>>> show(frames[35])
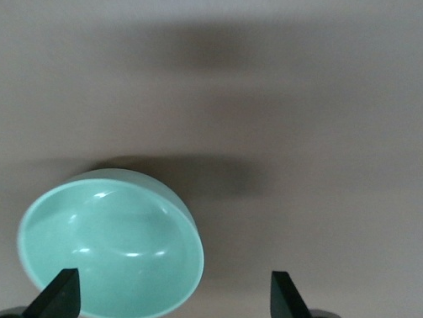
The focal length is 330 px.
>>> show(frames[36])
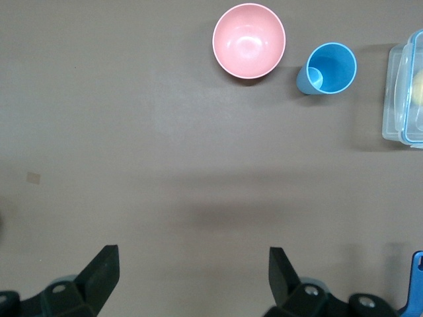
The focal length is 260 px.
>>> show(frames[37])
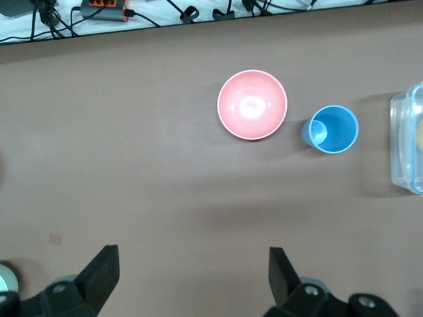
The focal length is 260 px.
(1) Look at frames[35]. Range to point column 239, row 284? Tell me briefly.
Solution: Point column 239, row 284 is at a depth of 324 mm.
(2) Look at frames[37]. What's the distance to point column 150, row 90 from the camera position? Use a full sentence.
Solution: From where the picture was taken, point column 150, row 90 is about 565 mm away.
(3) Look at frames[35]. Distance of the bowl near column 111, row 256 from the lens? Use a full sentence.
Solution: The distance between the lens and the bowl near column 111, row 256 is 281 mm.
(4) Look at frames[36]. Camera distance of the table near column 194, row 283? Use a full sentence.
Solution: From where the picture was taken, the table near column 194, row 283 is about 585 mm away.
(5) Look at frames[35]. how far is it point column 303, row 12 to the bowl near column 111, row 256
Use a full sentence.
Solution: The distance separating point column 303, row 12 and the bowl near column 111, row 256 is roughly 245 mm.
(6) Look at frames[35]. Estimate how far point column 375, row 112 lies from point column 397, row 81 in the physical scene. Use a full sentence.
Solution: distance from point column 397, row 81 to point column 375, row 112 is roughly 26 mm
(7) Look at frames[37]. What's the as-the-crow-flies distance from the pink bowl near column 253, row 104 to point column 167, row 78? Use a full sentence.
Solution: The distance of the pink bowl near column 253, row 104 from point column 167, row 78 is about 194 mm.
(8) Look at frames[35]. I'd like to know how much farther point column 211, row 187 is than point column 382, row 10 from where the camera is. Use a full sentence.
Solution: Relative to the camera, point column 211, row 187 is deeper than point column 382, row 10 by 56 mm.
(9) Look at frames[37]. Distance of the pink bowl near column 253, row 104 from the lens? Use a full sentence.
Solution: The distance between the lens and the pink bowl near column 253, row 104 is 541 mm.
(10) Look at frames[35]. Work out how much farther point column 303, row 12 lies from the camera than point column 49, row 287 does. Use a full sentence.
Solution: From the camera, point column 303, row 12 is more distant than point column 49, row 287 by 92 mm.
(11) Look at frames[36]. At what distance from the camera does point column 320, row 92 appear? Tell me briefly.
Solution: Point column 320, row 92 is at a depth of 433 mm.
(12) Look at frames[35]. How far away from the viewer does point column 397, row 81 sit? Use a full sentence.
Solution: Point column 397, row 81 lies at roughly 240 mm from the camera.
